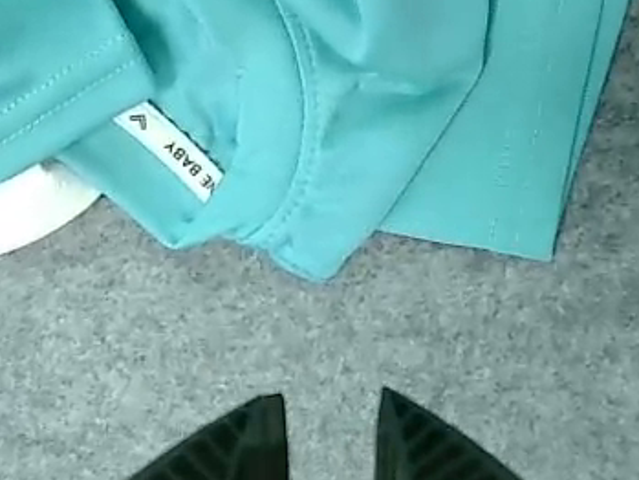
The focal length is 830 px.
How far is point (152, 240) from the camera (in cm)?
24.9
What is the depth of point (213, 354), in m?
0.253
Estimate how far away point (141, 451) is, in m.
0.263
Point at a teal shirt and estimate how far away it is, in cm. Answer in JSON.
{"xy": [370, 24], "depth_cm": 19.8}
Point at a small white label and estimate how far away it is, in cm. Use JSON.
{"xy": [143, 121], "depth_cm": 23.2}
